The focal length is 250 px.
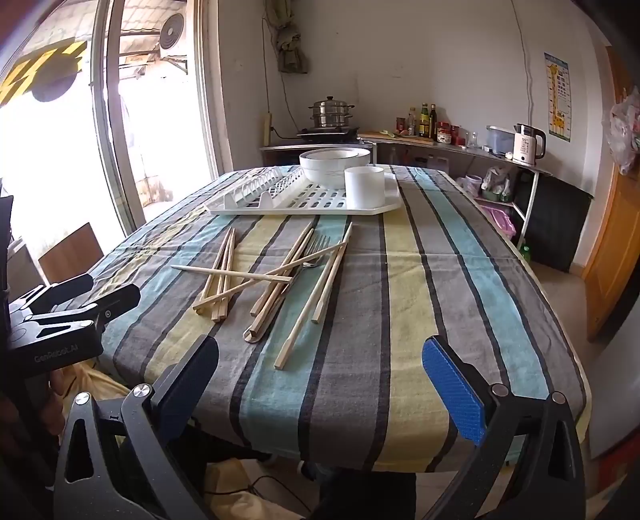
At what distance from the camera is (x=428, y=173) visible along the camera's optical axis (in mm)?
637

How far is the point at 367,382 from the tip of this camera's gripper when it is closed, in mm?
67

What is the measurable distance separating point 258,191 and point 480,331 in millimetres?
499

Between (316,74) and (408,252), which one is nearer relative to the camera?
(408,252)

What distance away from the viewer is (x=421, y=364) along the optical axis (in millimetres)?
169

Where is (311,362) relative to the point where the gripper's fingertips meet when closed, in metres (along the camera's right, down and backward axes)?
(-0.007, 0.036, -0.052)

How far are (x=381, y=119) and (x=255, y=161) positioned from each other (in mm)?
940

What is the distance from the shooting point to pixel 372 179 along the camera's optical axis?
36.4 cm

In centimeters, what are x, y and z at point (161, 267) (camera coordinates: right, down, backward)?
(-23.1, -0.1, -31.0)

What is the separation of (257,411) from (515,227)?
1.741 m

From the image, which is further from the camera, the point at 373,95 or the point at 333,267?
the point at 373,95

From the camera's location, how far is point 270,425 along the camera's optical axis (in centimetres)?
14.3

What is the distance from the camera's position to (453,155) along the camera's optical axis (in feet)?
4.620

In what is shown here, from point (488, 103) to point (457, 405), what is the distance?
1922 mm

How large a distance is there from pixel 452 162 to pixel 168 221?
1.723 metres

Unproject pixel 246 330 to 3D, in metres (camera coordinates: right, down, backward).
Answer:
(-0.064, 0.055, -0.210)

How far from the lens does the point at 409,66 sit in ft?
3.923

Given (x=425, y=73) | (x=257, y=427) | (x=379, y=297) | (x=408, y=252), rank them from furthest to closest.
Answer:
(x=425, y=73), (x=408, y=252), (x=379, y=297), (x=257, y=427)

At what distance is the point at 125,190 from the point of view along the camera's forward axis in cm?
81.5

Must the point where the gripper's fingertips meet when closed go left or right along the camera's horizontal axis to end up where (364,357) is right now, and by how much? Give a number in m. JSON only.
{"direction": "right", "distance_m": 0.035}

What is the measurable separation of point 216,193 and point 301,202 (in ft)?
0.971

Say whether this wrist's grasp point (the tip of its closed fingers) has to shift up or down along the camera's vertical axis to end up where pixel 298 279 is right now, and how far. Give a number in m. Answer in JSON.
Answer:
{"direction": "up", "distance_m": 0.025}

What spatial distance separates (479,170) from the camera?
1397 mm

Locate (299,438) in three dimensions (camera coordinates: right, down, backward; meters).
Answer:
(-0.013, 0.118, -0.141)

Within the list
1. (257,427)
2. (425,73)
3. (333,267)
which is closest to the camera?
(257,427)

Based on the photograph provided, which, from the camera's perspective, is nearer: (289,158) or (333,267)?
(333,267)

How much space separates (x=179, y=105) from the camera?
1511 mm
